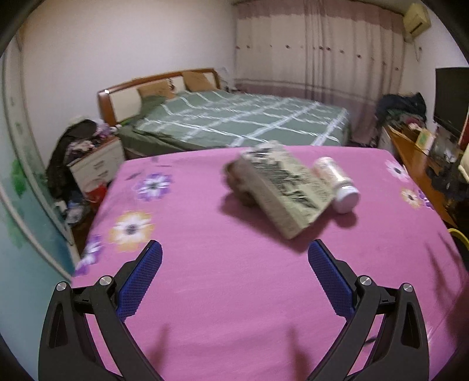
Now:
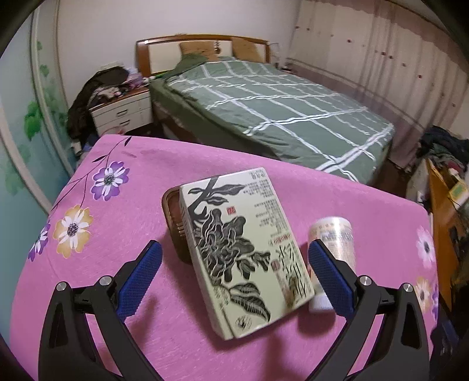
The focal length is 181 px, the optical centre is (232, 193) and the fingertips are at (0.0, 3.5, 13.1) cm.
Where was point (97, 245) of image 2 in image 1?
[168, 228]
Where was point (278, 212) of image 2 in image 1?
[293, 157]
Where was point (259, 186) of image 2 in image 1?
[278, 147]
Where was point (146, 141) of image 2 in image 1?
[173, 155]
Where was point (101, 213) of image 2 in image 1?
[159, 208]
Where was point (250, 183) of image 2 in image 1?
[274, 147]
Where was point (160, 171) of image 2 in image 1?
[200, 169]
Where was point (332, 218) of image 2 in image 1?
[322, 157]
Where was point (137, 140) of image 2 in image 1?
[164, 156]
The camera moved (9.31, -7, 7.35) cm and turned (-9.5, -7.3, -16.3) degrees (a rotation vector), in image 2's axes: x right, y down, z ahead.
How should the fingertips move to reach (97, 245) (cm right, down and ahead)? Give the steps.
Match in image 1: (168, 228)
Lens distortion: too large to triangulate
Depth by eye ≈ 15.2 cm
Right of the camera ≈ -14.9 cm
Down from the camera ≈ 5.8 cm
Offset = (right, down, depth) - fingertips = (-14.9, 5.8, 15.2) - (0.0, 3.5, 13.1) = (-14.9, 2.3, 2.1) cm
Between the fingers? no
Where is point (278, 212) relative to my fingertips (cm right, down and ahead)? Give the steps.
Match in image 1: (293, 157)
Lens distortion: small
With the camera's turn undone = (293, 157) rotated by (9.5, 7.3, 16.3) degrees = (336, 146)
Parallax in y = 146 - 212 = -66 px
Pixels from centre = 146 - 193 = -47 px
Depth = (focal length · move down - pixels from centre · move ahead) / parallax = (181 · (-7) - (-47) · 7.35) / (-66) = (-1267 - (-345.45)) / (-66) = -921.55 / (-66) = 14.0 cm
Right of the camera = (x - centre x) · depth / focal length = (278 - 232) · 14.0 / 181 = 3.6 cm
Down from the camera = (y - centre y) · depth / focal length = (212 - 193) · 14.0 / 181 = 1.5 cm
Offset = (right, down, depth) - fingertips = (3.6, 1.5, 14.0) - (0.0, 3.5, 13.1) = (3.6, -2.0, 0.9) cm
Between the fingers? maybe
